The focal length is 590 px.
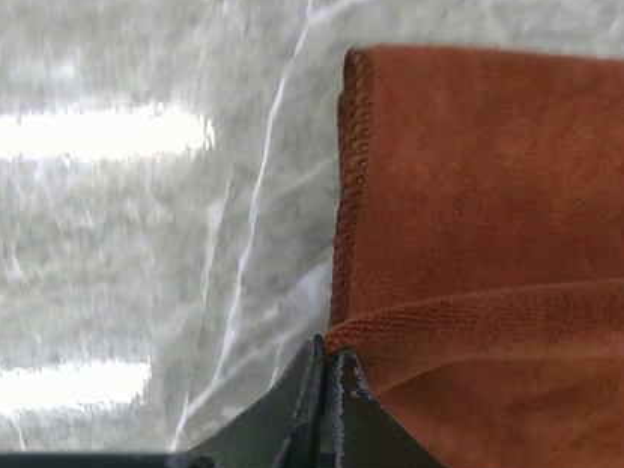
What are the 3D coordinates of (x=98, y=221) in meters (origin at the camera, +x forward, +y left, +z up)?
(0.207, 0.072, 0.004)

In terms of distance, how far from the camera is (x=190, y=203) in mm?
211

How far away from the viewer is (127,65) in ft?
0.673

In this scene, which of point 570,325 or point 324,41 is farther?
point 324,41

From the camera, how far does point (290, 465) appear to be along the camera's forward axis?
0.074 meters

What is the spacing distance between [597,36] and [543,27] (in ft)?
0.076

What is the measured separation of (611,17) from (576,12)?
0.049ft

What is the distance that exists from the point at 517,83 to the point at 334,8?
2.78 inches

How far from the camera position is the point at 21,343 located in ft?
0.675

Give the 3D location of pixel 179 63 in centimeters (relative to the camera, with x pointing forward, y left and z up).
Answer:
(20.7, 4.4, 5.7)

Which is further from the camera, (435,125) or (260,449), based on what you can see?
(435,125)

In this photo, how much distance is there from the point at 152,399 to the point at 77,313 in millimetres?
40

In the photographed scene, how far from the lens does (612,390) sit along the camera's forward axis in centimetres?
22.5

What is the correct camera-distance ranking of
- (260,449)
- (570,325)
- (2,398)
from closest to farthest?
(260,449) < (570,325) < (2,398)

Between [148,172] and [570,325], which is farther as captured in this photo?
[148,172]

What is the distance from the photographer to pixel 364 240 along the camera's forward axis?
0.667 ft

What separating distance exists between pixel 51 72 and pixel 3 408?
11.5 cm

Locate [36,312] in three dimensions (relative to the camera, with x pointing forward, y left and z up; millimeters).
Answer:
(206, 94, -27)

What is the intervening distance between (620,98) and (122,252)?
19.0cm

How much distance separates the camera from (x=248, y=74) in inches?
8.29

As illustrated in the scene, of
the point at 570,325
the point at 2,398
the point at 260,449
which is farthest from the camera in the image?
the point at 2,398

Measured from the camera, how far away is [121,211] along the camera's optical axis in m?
0.208

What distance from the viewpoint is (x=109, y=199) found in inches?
8.14
